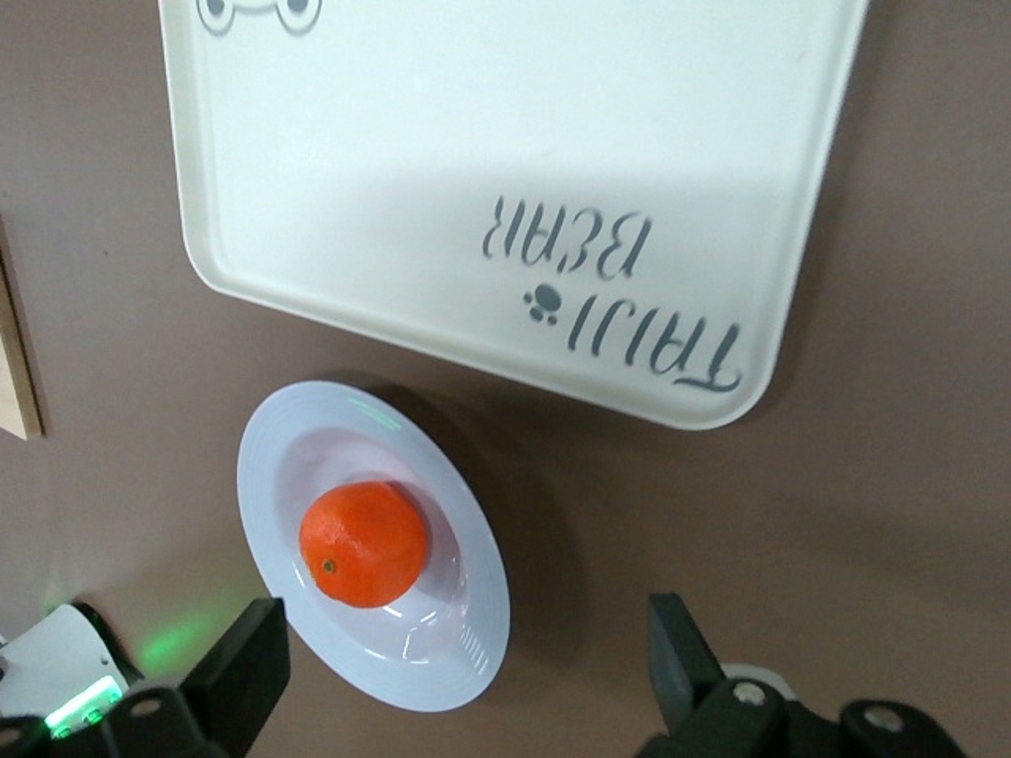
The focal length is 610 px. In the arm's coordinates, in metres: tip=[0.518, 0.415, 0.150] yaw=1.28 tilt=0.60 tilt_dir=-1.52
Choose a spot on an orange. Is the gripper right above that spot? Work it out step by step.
Orange: pixel (364, 542)
Going straight down, the gripper lands at: (656, 427)
Offset right in the picture ≈ -0.144 m
Offset up in the picture ≈ -0.081 m
Picture right, in the arm's axes = (cos(yaw), sin(yaw)) = (cos(1.28), sin(1.28)) = (0.287, 0.958)
Picture up, in the arm's axes = (-sin(yaw), cos(yaw)) = (-0.958, 0.287)
Move = offset right × picture right + offset up × picture up = -0.144 × (0.287, 0.958) + (-0.081) × (-0.958, 0.287) = (0.036, -0.161) m
Goal = tip + move = (0.518, 0.415) + (0.036, -0.161) = (0.554, 0.254) m
Distance to move = √(0.036² + (-0.161)²) = 0.165 m
Lined up (within 0.02 m)? 0.165 ≥ 0.02, so no
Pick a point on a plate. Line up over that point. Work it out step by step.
Plate: pixel (474, 632)
Going straight down, the gripper lands at: (656, 427)
Offset right in the picture ≈ -0.087 m
Offset up in the picture ≈ -0.134 m
Picture right, in the arm's axes = (cos(yaw), sin(yaw)) = (cos(1.28), sin(1.28)) = (0.287, 0.958)
Picture up, in the arm's axes = (-sin(yaw), cos(yaw)) = (-0.958, 0.287)
Move = offset right × picture right + offset up × picture up = -0.087 × (0.287, 0.958) + (-0.134) × (-0.958, 0.287) = (0.103, -0.122) m
Goal = tip + move = (0.518, 0.415) + (0.103, -0.122) = (0.621, 0.293) m
Distance to move = √(0.103² + (-0.122)²) = 0.160 m
Lined up to begin with (within 0.02 m)? 0.160 ≥ 0.02, so no
